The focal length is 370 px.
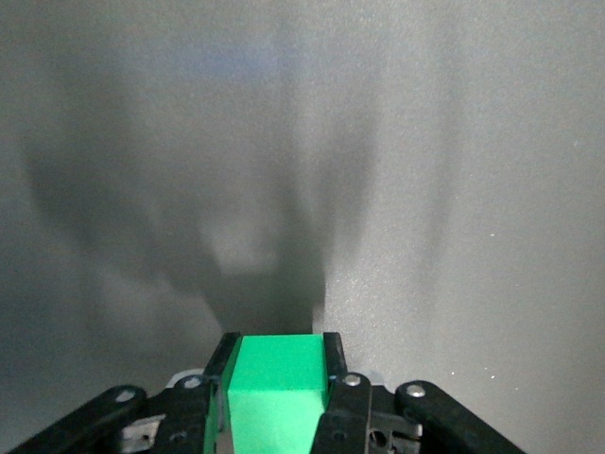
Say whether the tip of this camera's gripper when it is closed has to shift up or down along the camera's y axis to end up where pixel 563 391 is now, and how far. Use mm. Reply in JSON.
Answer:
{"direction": "down", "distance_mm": 27}

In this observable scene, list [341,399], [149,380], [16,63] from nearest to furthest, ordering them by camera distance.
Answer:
[341,399] → [16,63] → [149,380]

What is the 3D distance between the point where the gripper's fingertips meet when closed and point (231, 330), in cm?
3.2

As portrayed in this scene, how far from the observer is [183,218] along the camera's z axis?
15.8 cm

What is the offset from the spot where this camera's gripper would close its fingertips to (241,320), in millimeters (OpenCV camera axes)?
(-20, -19, 12)

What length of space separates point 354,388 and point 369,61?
0.117 metres

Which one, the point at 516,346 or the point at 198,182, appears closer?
the point at 198,182

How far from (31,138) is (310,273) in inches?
5.00

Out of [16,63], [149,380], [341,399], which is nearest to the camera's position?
[341,399]

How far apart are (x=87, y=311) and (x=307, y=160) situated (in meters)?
0.125

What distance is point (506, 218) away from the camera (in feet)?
0.541

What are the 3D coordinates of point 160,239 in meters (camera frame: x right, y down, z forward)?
(-0.064, 0.004, 0.161)

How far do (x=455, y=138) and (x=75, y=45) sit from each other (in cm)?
15.1

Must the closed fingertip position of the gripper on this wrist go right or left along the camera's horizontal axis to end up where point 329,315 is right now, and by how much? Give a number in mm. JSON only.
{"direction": "right", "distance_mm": 22}

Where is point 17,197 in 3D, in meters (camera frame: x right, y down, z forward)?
(-0.120, -0.014, 0.151)

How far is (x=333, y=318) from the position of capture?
17.9 centimetres

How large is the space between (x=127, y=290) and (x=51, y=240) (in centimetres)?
3.8

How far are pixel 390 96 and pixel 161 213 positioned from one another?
0.350 ft

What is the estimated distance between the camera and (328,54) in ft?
0.455

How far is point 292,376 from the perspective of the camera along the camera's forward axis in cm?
13.2

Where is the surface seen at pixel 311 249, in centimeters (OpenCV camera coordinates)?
(0.3, 0.8, 16.6)

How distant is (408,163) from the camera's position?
15.4 centimetres

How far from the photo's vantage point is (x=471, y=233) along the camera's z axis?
16.6 centimetres

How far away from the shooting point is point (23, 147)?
0.474 ft

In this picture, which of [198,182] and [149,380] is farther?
[149,380]

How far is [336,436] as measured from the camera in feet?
0.280

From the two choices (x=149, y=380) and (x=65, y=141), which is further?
(x=149, y=380)
